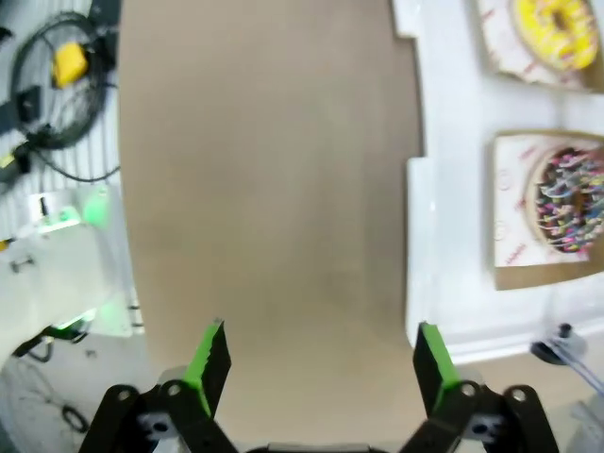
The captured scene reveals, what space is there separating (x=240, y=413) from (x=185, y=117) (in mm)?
303

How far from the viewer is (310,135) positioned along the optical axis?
27.0 cm

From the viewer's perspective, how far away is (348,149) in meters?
0.270

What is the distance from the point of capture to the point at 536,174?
0.778 feet

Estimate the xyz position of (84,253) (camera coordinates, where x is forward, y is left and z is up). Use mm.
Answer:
(410, 305, -26)

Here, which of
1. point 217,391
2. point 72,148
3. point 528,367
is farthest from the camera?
point 72,148

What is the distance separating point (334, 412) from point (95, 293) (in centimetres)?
36.3

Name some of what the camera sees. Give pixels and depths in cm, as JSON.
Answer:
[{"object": "sprinkled donut", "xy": [568, 198], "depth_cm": 21.9}]

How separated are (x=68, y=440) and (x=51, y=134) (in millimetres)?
2249

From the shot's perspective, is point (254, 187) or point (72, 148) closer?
point (254, 187)

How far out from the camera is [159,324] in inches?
12.43

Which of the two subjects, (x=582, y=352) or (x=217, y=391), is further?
(x=582, y=352)

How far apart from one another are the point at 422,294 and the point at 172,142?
250 mm

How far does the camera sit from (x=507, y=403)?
0.254 feet

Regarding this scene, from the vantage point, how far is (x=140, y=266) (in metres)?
0.305

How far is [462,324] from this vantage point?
284mm

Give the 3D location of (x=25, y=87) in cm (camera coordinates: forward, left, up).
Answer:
(41.3, 48.7, 25.9)

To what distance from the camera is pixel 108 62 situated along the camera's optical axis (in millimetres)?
391
